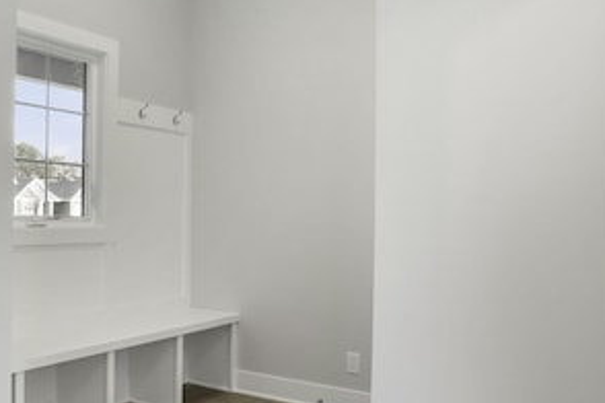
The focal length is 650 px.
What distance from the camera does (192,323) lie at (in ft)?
12.4

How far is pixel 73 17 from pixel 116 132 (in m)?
0.71

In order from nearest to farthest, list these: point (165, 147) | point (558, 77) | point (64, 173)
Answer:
point (558, 77) → point (64, 173) → point (165, 147)

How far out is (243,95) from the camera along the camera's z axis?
4.26 m

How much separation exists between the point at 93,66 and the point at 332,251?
179 centimetres

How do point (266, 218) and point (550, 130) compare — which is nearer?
point (550, 130)

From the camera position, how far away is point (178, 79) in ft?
14.2

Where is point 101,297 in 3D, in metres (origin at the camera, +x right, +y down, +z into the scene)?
(-1.18, 0.56, 3.68)

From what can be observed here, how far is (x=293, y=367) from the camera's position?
4067mm

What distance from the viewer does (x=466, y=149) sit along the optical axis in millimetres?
2266

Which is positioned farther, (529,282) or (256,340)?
(256,340)

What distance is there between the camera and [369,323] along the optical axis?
385 centimetres

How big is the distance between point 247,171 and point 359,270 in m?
0.96

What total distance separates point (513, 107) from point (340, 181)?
182 cm

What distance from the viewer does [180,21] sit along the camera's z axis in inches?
170

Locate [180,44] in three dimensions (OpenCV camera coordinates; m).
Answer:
(-0.83, -1.06, 4.32)

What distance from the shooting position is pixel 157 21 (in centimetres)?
411

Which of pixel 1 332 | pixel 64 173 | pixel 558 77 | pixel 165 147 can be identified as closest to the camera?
pixel 1 332

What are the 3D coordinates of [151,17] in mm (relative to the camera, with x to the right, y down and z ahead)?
(-968, -1174, 4046)

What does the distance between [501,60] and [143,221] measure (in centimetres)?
245

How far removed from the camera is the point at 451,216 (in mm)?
2276

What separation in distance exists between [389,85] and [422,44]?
17cm

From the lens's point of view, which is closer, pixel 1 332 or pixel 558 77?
pixel 1 332
